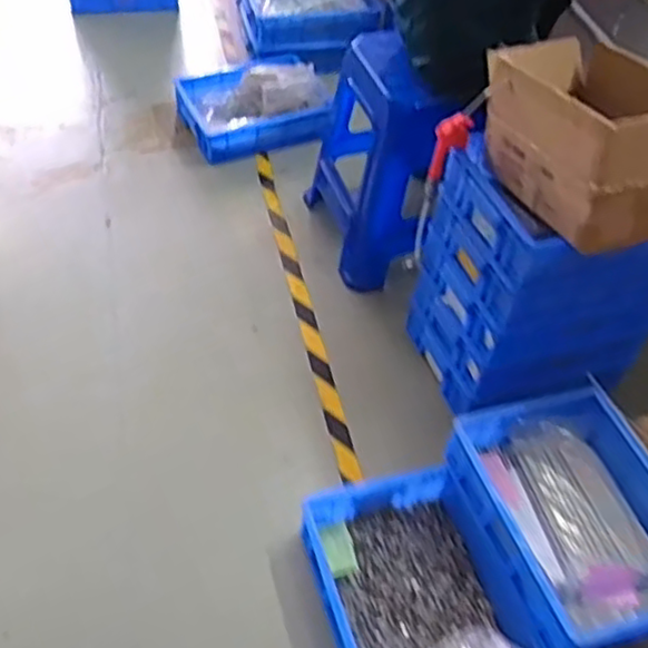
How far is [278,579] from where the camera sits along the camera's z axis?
4.323 ft

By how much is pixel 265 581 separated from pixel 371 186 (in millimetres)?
876

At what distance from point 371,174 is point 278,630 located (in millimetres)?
970

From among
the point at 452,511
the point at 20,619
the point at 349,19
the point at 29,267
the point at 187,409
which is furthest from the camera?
the point at 349,19

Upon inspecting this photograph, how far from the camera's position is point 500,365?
1403 millimetres

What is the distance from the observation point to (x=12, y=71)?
2354 millimetres

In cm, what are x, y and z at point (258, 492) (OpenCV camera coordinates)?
(-12.8, 32.2, 140.0)

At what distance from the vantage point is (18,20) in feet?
8.417

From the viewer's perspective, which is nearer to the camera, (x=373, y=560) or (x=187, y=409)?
(x=373, y=560)

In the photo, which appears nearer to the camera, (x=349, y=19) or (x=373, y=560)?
(x=373, y=560)

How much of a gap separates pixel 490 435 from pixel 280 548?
431 mm

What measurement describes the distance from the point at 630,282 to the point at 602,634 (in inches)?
24.71

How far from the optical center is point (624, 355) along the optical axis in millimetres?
1542

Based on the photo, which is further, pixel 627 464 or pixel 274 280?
pixel 274 280

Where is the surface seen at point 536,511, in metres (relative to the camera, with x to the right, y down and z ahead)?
(0.357, 0.321, 1.299)

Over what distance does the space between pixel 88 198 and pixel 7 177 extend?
0.786ft

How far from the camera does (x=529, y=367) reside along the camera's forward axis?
1.401 meters

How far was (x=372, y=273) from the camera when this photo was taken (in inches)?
69.43

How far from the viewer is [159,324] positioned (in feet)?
5.490

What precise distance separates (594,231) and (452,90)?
1.512 ft

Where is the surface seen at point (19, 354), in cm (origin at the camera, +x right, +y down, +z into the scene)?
(-67.1, 6.8, 157.0)

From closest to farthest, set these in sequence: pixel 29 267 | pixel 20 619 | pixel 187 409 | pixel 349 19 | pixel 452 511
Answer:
pixel 20 619 → pixel 452 511 → pixel 187 409 → pixel 29 267 → pixel 349 19

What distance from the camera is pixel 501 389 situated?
144.9cm
